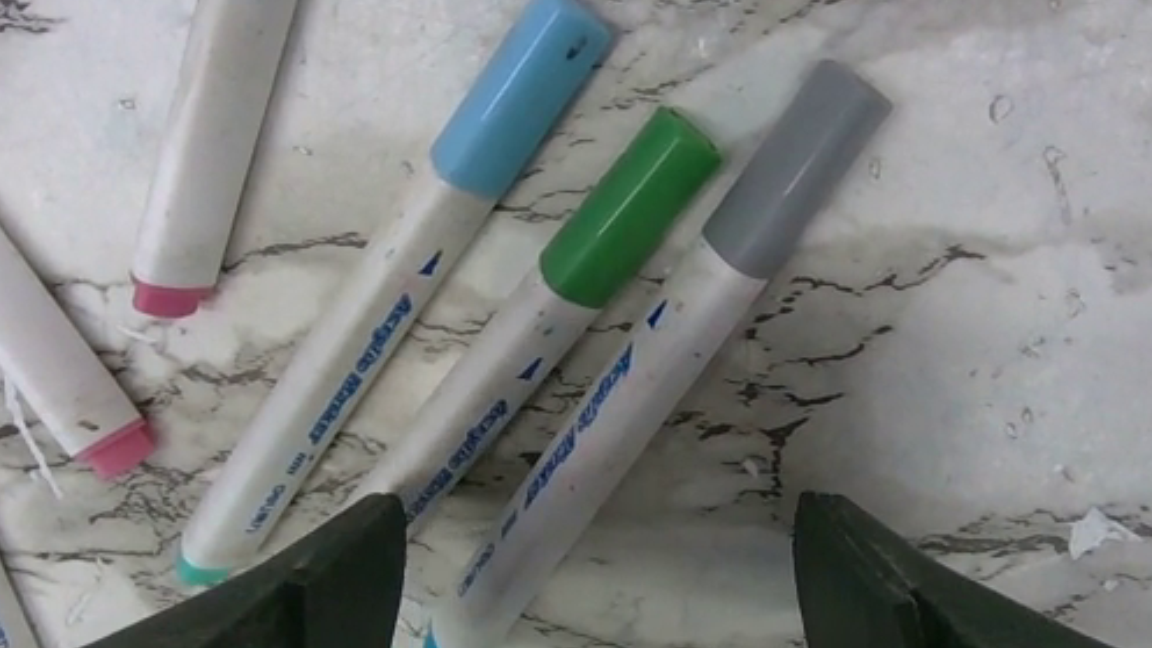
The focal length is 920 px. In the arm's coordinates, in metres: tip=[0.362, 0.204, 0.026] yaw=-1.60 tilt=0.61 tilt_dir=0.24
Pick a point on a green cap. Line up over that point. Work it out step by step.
Green cap: pixel (614, 233)
Going straight down, the gripper lands at: (601, 507)
Offset right in the image: about 0.003 m
Offset up in the image: about 0.045 m
Image right, in the arm's axes = (cos(yaw), sin(yaw)) = (cos(-1.60), sin(-1.60)) = (-0.029, -1.000)
Image up, in the arm's axes = (-sin(yaw), cos(yaw)) = (1.000, -0.029)
Move = offset right * image right + offset up * image up = 0.003 * (-0.029, -1.000) + 0.045 * (1.000, -0.029) = (0.045, -0.004) m
Goal = tip + move = (0.362, 0.204) + (0.045, -0.004) = (0.407, 0.200) m
Distance to move = sqrt(0.045^2 + (-0.004)^2) = 0.045 m
Lined up already (within 0.02 m)? 0.045 >= 0.02, so no
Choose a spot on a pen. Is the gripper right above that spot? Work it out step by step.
Pen: pixel (800, 163)
Going straight down, the gripper lands at: (601, 507)
Offset right in the image: about 0.029 m
Offset up in the image: about 0.055 m
Image right, in the arm's axes = (cos(yaw), sin(yaw)) = (cos(-1.60), sin(-1.60)) = (-0.029, -1.000)
Image up, in the arm's axes = (-sin(yaw), cos(yaw)) = (1.000, -0.029)
Move = offset right * image right + offset up * image up = 0.029 * (-0.029, -1.000) + 0.055 * (1.000, -0.029) = (0.054, -0.031) m
Goal = tip + move = (0.362, 0.204) + (0.054, -0.031) = (0.416, 0.173) m
Distance to move = sqrt(0.054^2 + (-0.031)^2) = 0.062 m
Lined up (within 0.02 m)? 0.062 >= 0.02, so no
